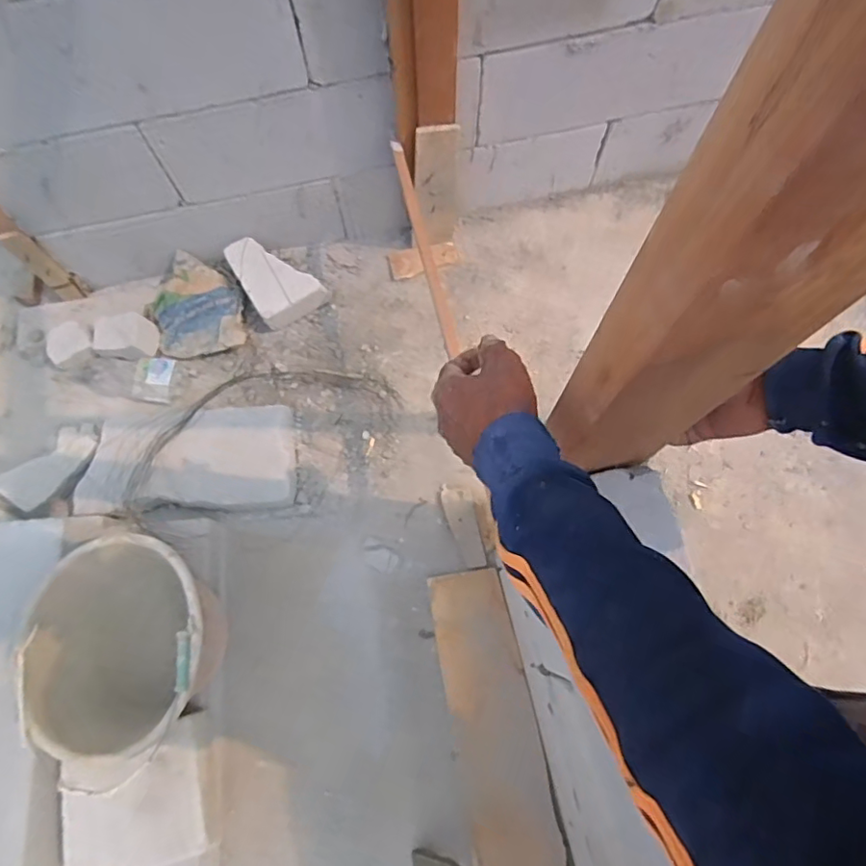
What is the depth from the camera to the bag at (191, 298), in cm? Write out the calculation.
Edge pixels: (184, 251), (184, 359)
Actual size across the view ≈ 24.6 cm
Size in the image = 359 - 251 = 108 px
Focal length ≈ 560 px
Depth = focal length * actual size / size in the image = 560 * 24.6 / 108 = 127.6 cm
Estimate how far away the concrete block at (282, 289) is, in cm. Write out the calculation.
Edge pixels: (244, 237), (296, 321)
Actual size across the view ≈ 21.9 cm
Size in the image = sqrt((296 - 244)^2 + (321 - 237)^2) = 99 px
Depth = focal length * actual size / size in the image = 560 * 21.9 / 99 = 123.9 cm
